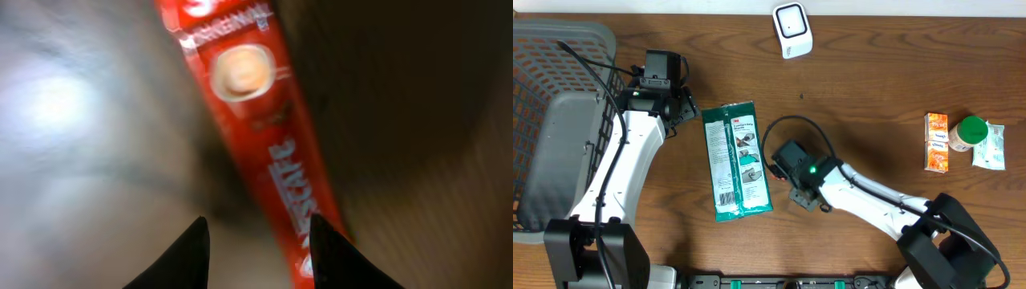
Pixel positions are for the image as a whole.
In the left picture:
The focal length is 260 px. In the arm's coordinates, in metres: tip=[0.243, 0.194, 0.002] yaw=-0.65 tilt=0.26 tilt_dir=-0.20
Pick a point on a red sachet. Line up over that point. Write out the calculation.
Red sachet: pixel (257, 120)
Where the gripper would land: (245, 215)
Error right in the picture ≈ 0.003 m
Error up in the picture ≈ 0.042 m
Picture right, in the arm's axes = (cos(yaw), sin(yaw)) = (cos(-0.65), sin(-0.65)) = (0.796, -0.605)
Picture up, in the arm's axes = (-sin(yaw), cos(yaw)) = (0.605, 0.796)
Move = error right × picture right + error up × picture up = 0.003 × (0.796, -0.605) + 0.042 × (0.605, 0.796) = (0.028, 0.032) m
New position = tip + move = (0.243, 0.194) + (0.028, 0.032) = (0.271, 0.226) m
Length of the move = √(0.028² + 0.032²) = 0.043 m
Lined up already (within 0.02 m)? 0.043 ≥ 0.02, so no
